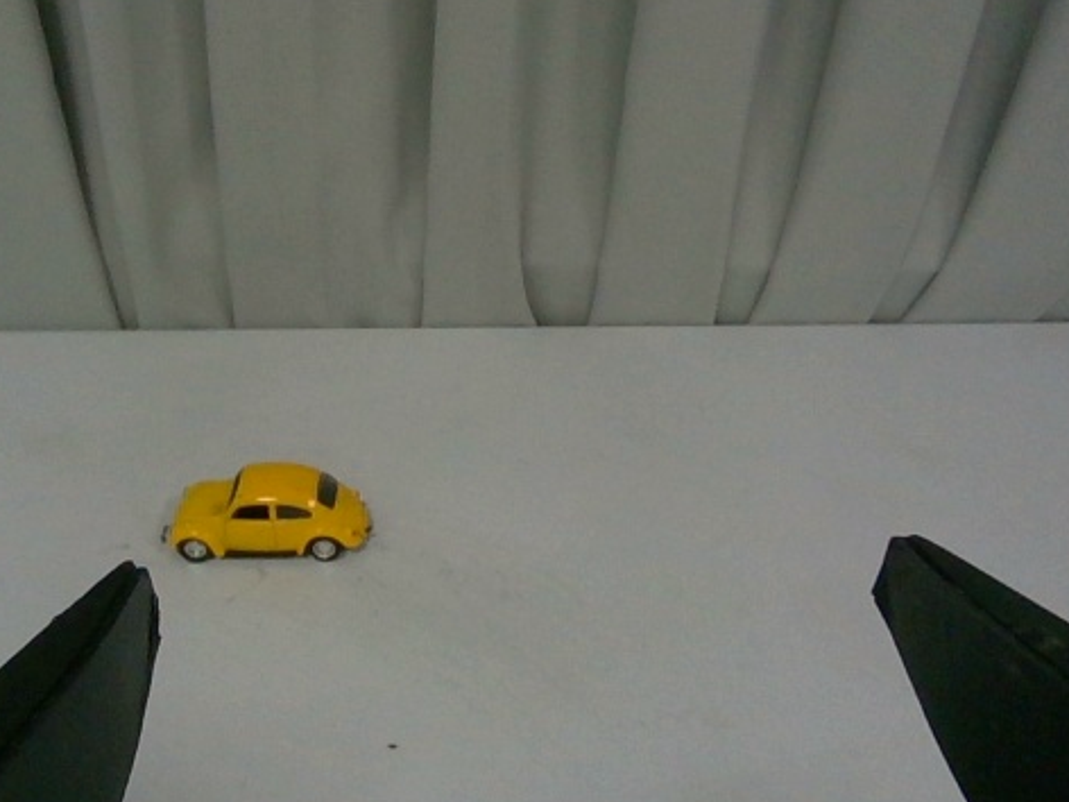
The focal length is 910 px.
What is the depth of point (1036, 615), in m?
0.079
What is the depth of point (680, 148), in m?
0.579
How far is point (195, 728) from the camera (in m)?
0.386
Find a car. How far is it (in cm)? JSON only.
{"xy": [281, 508], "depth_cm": 44.0}
